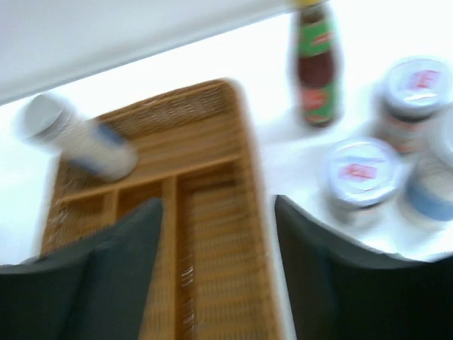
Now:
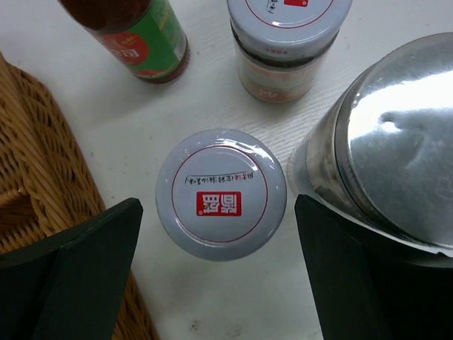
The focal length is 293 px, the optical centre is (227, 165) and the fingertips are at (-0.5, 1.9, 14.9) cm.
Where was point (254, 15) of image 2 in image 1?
[400, 90]
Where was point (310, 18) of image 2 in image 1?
[431, 94]
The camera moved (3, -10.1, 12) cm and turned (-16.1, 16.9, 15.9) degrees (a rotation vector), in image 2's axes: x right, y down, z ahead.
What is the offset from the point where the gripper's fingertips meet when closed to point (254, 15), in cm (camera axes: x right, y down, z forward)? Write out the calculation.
In image 1: (400, 90)
Lens distortion: small
With the camera's turn undone = (400, 90) rotated by (16.1, -16.9, -15.9) degrees = (276, -28)
Shift in y = -28 - 15 = -43 px
Pixels from centre = -28 - 165 = -193 px
Depth = (focal length * move down - pixels from centre * move ahead) / shift = (293 * (-10.1) - (-193) * 12) / (-43) = (-2959.3 - (-2316)) / (-43) = -643.3 / (-43) = 15.0 cm
Right of the camera = (x - centre x) * depth / focal length = (254 - 227) * 15.0 / 293 = 1.4 cm
Down from the camera = (y - centre y) * depth / focal length = (15 - 165) * 15.0 / 293 = -7.7 cm
Offset = (right, down, depth) - fingertips = (1.4, -7.7, 15.0) - (-0.5, 1.9, 14.9) = (1.9, -9.6, 0.1) cm
Would the fingertips close on that exact spot? no
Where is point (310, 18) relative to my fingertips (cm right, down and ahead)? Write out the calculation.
In image 1: (431, 94)
Lens distortion: small
With the camera's turn undone = (431, 94) rotated by (16.1, -16.9, -15.9) degrees = (303, -28)
Shift in y = -28 - 18 = -46 px
Pixels from centre = -28 - 165 = -193 px
Depth = (focal length * move down - pixels from centre * move ahead) / shift = (293 * (-10.1) - (-193) * 12) / (-46) = (-2959.3 - (-2316)) / (-46) = -643.3 / (-46) = 14.0 cm
Right of the camera = (x - centre x) * depth / focal length = (310 - 227) * 14.0 / 293 = 4.0 cm
Down from the camera = (y - centre y) * depth / focal length = (18 - 165) * 14.0 / 293 = -7.0 cm
Offset = (right, down, depth) - fingertips = (4.0, -7.0, 14.0) - (-0.5, 1.9, 14.9) = (4.5, -8.9, -0.9) cm
Would the fingertips close on that exact spot? no
